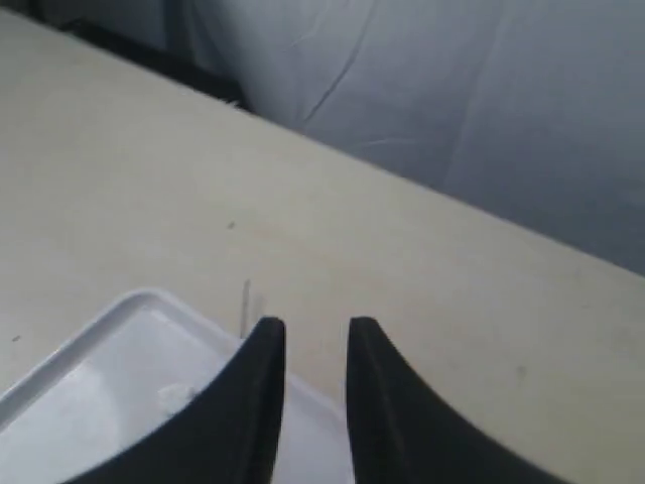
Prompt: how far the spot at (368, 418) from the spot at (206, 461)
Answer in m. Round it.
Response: ~0.04 m

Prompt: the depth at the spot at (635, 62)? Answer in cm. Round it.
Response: ~52 cm

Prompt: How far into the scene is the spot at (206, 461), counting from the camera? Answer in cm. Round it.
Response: ~6 cm

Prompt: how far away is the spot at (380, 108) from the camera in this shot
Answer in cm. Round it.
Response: ~73 cm

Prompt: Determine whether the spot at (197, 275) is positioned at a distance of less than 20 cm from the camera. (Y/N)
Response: N

